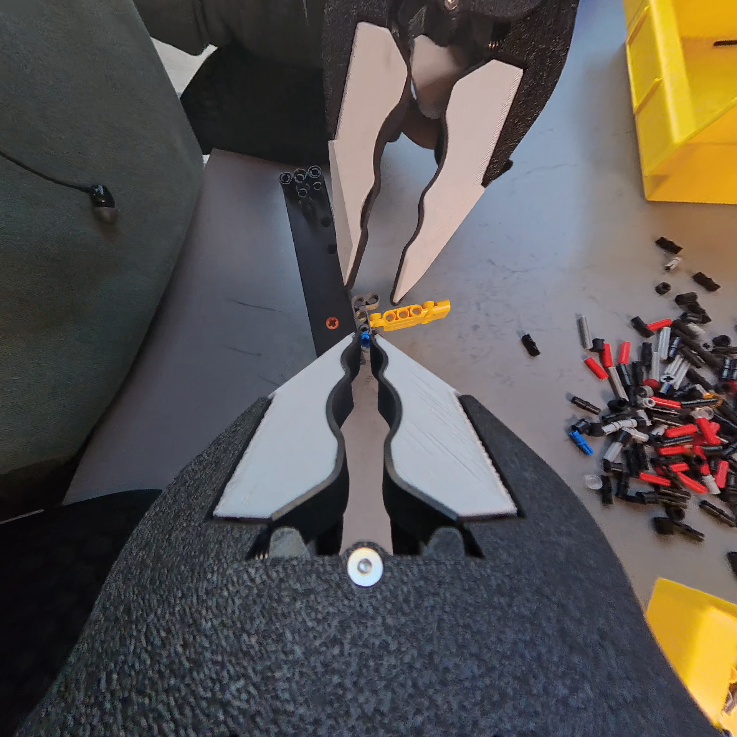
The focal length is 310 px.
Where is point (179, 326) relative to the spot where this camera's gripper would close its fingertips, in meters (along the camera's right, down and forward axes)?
(-0.147, -0.018, 0.088)

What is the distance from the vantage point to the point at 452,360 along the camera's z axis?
21.7 cm

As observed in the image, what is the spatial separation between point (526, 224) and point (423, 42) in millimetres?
150

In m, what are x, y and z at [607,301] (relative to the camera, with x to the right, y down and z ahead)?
(0.169, -0.047, 0.220)

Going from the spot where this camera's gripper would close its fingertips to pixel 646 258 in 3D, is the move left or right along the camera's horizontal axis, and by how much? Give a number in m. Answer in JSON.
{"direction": "right", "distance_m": 0.204}

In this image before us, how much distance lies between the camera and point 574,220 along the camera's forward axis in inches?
9.46

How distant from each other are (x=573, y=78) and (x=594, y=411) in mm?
306

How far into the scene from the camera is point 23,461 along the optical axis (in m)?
0.186

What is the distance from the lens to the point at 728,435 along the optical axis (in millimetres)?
185

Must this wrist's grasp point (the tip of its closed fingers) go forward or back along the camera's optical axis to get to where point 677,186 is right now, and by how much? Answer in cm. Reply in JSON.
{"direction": "forward", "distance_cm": 6.9}

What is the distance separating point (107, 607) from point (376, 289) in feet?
0.711

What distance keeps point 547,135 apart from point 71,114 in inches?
13.59

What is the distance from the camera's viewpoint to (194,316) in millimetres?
242

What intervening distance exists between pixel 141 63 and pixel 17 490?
0.304 m

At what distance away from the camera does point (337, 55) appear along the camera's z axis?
0.126 metres

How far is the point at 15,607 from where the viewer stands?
0.175 m

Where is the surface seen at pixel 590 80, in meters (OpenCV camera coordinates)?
(0.200, -0.261, 0.279)

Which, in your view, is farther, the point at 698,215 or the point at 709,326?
the point at 698,215

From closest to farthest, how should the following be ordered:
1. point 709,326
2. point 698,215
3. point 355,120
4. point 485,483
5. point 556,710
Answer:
point 556,710 → point 485,483 → point 355,120 → point 709,326 → point 698,215

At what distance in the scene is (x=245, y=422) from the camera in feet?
0.283

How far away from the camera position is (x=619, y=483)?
184 mm

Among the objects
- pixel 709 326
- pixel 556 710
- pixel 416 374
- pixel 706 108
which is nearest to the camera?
pixel 556 710

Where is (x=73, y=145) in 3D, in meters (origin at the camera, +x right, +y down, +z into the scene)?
(-0.180, -0.136, 0.188)

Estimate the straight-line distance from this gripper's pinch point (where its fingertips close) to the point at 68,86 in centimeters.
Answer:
23.8

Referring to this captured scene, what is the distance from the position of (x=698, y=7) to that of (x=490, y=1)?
0.325 meters

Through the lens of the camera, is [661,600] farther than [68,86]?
No

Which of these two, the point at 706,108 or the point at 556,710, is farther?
the point at 706,108
